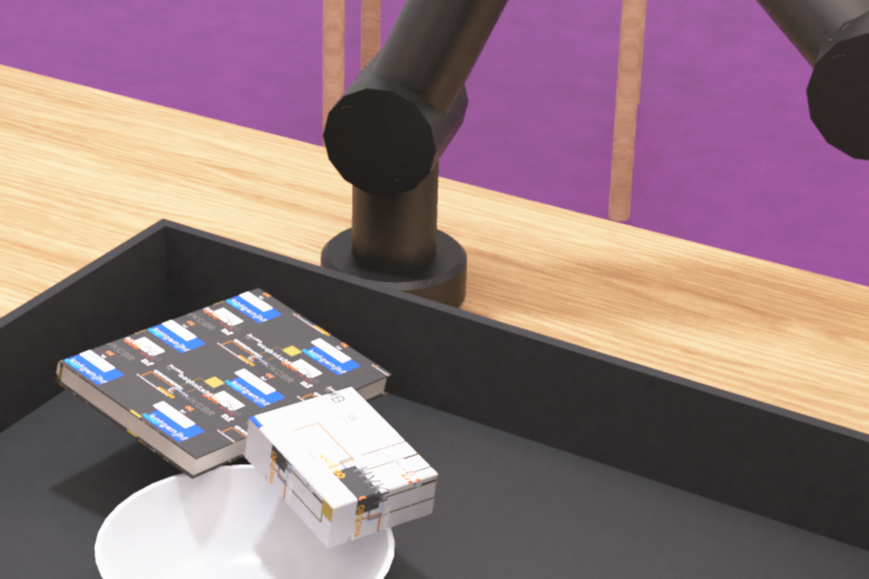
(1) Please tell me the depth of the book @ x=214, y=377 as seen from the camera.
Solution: 1.47 metres.
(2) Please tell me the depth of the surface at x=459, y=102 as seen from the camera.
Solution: 1.65 metres.
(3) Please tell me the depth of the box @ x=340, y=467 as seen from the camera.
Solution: 1.36 metres.
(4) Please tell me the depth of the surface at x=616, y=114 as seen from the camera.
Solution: 3.15 metres.
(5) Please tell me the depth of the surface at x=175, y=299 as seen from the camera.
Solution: 1.65 metres.
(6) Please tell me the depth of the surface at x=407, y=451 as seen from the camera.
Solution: 1.37 metres.
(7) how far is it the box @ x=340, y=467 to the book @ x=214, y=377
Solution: 0.15 metres.
